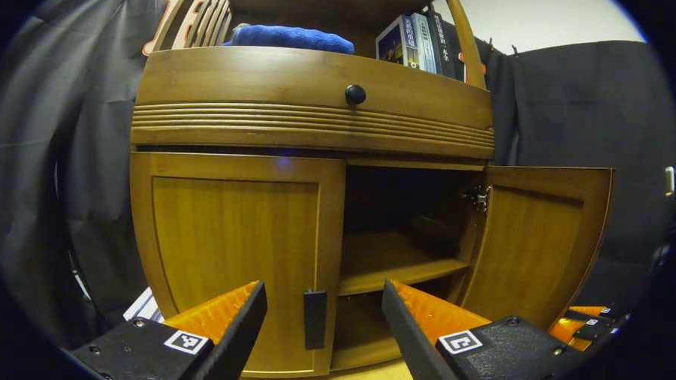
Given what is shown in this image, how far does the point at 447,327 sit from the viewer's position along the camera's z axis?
0.294 feet

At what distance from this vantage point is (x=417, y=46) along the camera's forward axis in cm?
40.9

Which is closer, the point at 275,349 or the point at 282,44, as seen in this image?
the point at 282,44

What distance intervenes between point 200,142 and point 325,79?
0.545 ft

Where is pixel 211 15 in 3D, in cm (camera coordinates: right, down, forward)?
(-29.2, -45.7, 35.5)

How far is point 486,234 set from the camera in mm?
344

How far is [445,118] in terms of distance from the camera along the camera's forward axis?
0.994ft

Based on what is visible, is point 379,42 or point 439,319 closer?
point 439,319

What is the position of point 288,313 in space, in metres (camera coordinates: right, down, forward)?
(-0.070, 0.211, 0.311)

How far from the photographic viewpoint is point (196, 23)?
0.300 meters

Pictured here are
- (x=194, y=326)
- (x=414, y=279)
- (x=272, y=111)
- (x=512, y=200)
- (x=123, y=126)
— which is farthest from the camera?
(x=123, y=126)

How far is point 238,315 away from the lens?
0.102 m

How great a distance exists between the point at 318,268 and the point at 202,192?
182mm

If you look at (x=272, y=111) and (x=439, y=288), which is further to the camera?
(x=439, y=288)

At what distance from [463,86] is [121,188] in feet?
2.569

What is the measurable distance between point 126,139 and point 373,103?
605 millimetres

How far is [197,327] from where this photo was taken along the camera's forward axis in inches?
3.23

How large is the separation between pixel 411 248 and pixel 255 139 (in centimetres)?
38.9

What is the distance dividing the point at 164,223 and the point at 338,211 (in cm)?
22.2

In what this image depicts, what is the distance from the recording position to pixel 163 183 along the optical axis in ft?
0.748

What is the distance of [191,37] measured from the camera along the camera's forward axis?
0.990 ft

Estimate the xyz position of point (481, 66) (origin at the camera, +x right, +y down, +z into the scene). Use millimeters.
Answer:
(266, -247, 323)

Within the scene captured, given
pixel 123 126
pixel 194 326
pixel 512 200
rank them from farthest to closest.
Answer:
pixel 123 126
pixel 512 200
pixel 194 326
